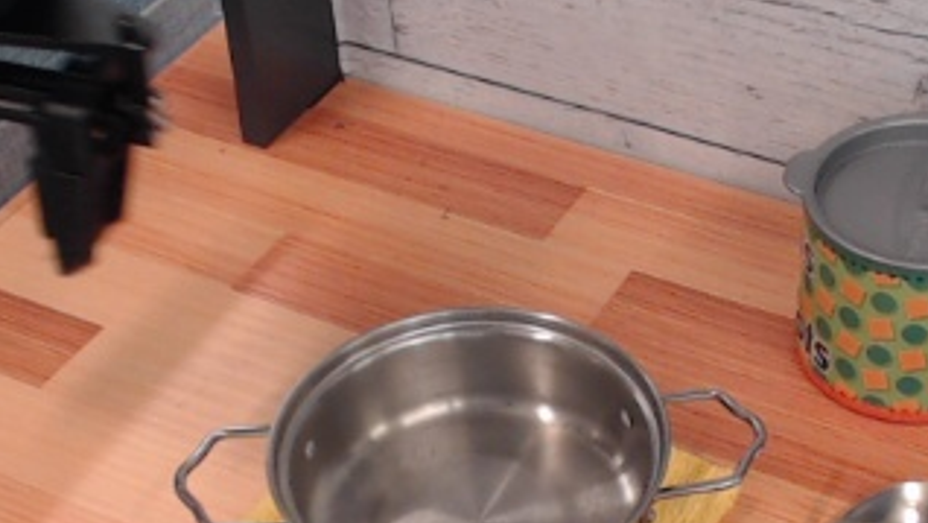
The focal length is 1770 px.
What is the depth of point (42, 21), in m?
0.404
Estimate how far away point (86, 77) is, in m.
0.409
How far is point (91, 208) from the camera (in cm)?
42.6
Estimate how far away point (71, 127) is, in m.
0.407
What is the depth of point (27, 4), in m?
0.408
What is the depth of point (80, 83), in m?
0.409
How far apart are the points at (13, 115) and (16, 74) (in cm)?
1.0
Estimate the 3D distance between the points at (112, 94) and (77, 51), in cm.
1.8
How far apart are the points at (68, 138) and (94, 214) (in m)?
0.024
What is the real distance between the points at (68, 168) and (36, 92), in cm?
1.9
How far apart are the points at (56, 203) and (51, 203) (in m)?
0.002
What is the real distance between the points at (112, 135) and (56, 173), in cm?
1.6
